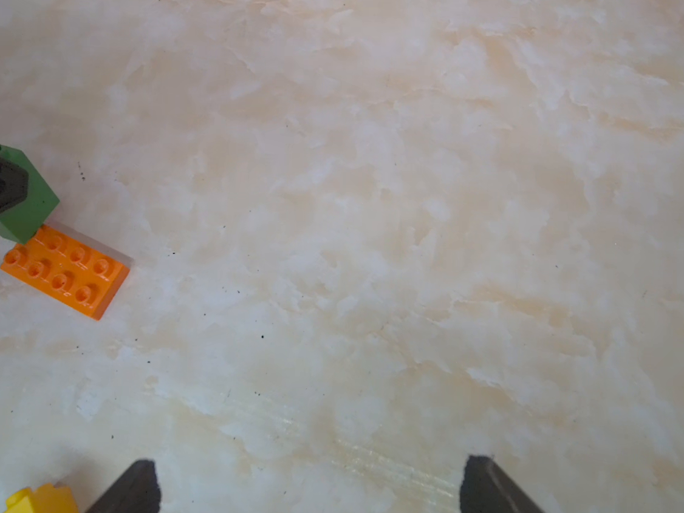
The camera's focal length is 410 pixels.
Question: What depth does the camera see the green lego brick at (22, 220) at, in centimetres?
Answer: 22.1 centimetres or so.

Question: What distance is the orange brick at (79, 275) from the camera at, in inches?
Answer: 9.0 inches or so.

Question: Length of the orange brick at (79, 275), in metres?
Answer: Roughly 0.063 metres.

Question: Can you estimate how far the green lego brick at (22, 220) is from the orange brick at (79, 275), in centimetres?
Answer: Somewhere around 4.0 centimetres.

